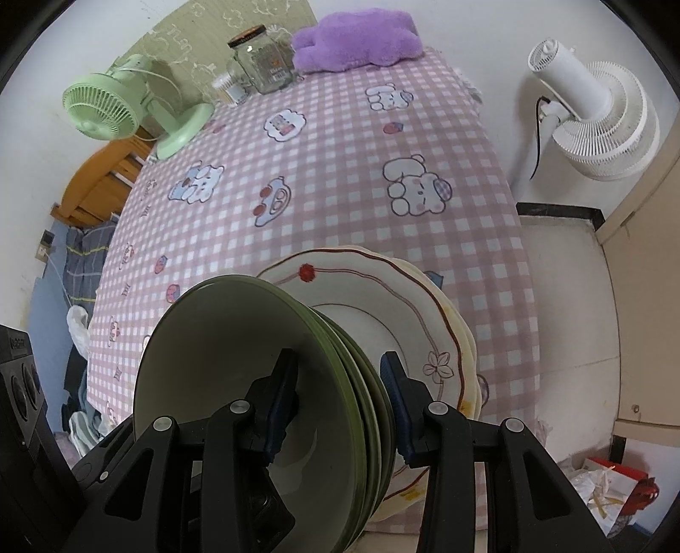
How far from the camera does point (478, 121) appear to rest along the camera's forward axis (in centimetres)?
23.7

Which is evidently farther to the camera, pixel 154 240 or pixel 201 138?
pixel 201 138

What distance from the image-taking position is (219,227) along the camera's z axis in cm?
29.8

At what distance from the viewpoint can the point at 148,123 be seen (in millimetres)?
482

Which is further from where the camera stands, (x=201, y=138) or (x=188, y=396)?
(x=201, y=138)

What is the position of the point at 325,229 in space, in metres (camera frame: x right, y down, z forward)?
(-0.012, -0.060, 0.249)

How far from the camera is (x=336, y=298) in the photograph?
0.184 meters

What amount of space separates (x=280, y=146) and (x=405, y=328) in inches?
11.51

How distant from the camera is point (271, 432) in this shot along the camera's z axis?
0.071 m

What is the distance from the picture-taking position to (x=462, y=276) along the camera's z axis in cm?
19.8

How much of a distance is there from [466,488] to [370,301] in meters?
0.135

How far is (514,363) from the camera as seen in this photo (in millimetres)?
166

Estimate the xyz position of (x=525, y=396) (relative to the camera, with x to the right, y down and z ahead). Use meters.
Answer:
(0.148, 0.082, 0.155)

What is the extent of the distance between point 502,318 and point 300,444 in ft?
0.565

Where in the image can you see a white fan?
(596,114)

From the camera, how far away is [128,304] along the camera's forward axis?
32.6 centimetres

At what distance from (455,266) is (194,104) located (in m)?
0.699

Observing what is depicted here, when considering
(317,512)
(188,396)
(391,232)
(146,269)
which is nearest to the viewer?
(317,512)
